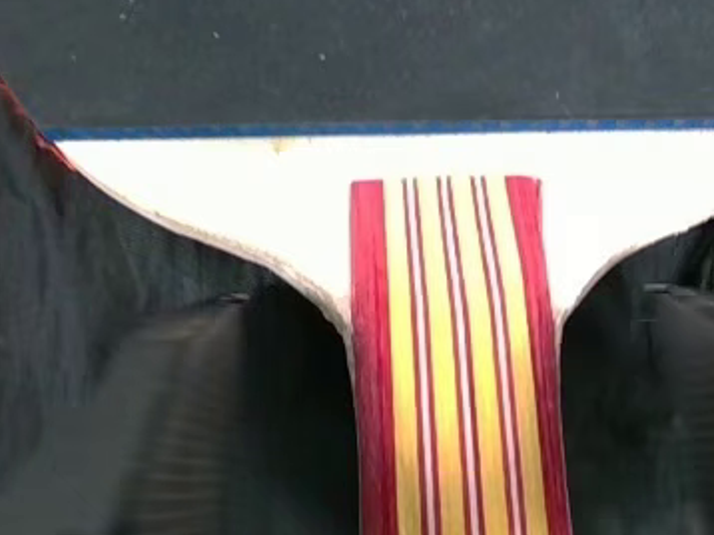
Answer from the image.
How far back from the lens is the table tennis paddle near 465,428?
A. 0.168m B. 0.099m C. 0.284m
B. 0.099m

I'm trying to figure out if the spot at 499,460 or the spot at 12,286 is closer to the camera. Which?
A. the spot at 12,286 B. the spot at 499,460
B. the spot at 499,460

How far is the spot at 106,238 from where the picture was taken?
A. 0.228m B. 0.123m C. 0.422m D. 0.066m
B. 0.123m

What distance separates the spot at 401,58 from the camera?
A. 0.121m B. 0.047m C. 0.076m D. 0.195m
A. 0.121m

